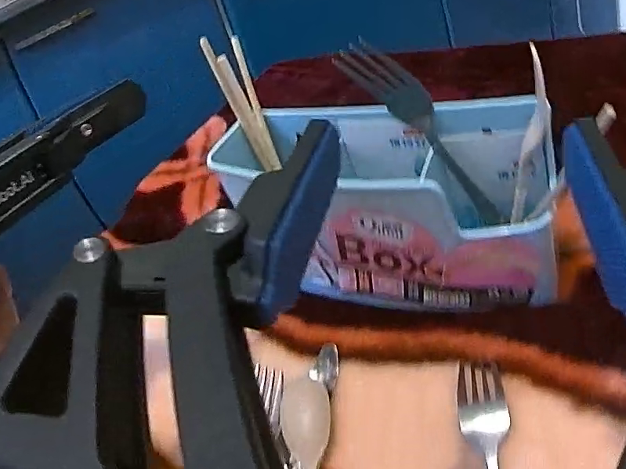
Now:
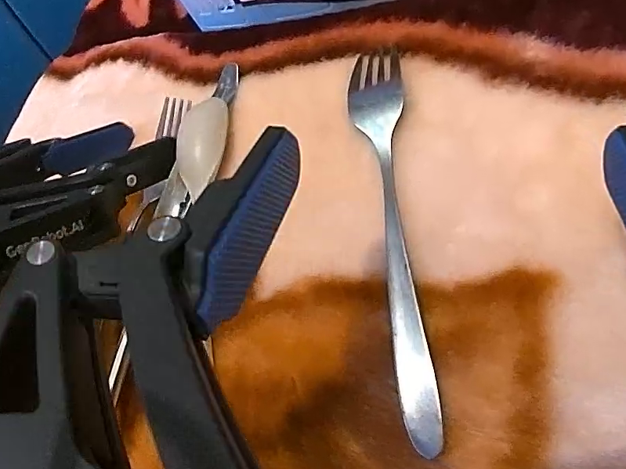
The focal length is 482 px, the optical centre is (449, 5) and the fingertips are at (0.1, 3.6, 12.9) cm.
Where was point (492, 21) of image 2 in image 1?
[582, 353]
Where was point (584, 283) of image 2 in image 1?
out of view
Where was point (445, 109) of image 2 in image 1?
[541, 427]
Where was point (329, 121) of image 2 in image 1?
[437, 424]
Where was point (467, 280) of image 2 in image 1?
out of view
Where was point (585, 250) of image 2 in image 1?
out of view
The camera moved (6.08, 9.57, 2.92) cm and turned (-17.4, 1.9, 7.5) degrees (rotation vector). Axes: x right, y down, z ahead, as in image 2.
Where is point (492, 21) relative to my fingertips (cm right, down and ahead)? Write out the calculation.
Match in image 1: (582, 353)
Lens distortion: too large to triangulate
Depth ~ 20.9 cm
Right of the camera = (x - centre x) * depth / focal length = (492 - 449) * 20.9 / 482 = 1.9 cm
Down from the camera = (y - centre y) * depth / focal length = (21 - 5) * 20.9 / 482 = 0.7 cm
From the fingertips = (right, down, depth) - fingertips = (1.9, 0.7, 20.9) - (0.1, 3.6, 12.9) = (1.8, -2.9, 8.0) cm
Between the fingers? no
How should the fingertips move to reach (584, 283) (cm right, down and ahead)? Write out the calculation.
Match in image 1: out of view, so can't triangulate
Depth ~ 11.6 cm
Right of the camera ~ 3.8 cm
Down from the camera ~ 7.9 cm
From the fingertips = (right, down, depth) - fingertips = (3.8, 7.9, 11.6) - (0.1, 3.6, 12.9) = (3.7, 4.3, -1.3) cm
Between the fingers? no
